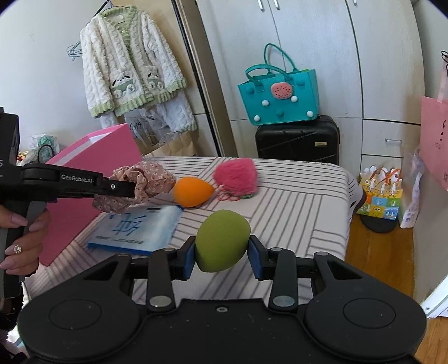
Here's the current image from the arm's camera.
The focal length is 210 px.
If a flash went off at the camera, which object would its light reach last, the fuzzy pink pom-pom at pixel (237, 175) or the green sponge at pixel (223, 235)?
(A) the fuzzy pink pom-pom (B) the green sponge
=> A
Which would a lidar pulse from the camera bounce back from later: the fuzzy pink pom-pom or the green sponge at pixel (223, 235)?
(A) the green sponge (B) the fuzzy pink pom-pom
=> B
